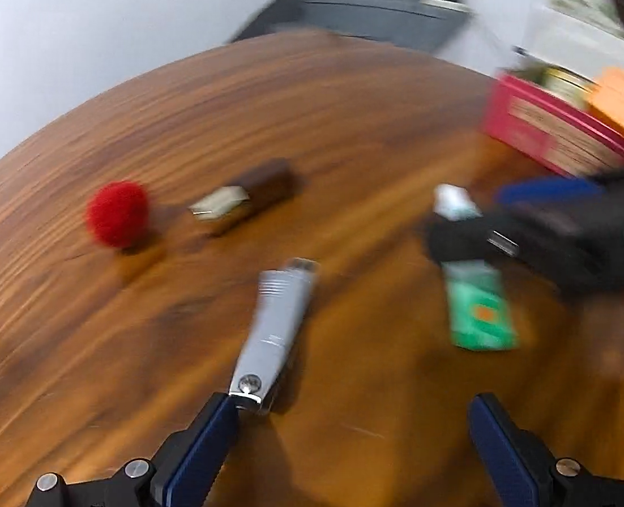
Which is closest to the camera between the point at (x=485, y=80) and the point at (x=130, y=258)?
point at (x=130, y=258)
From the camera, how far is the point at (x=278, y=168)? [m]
0.196
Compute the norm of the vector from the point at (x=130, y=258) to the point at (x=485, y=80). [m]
0.455
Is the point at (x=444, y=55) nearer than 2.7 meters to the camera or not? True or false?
true
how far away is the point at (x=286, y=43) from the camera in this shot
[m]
0.532
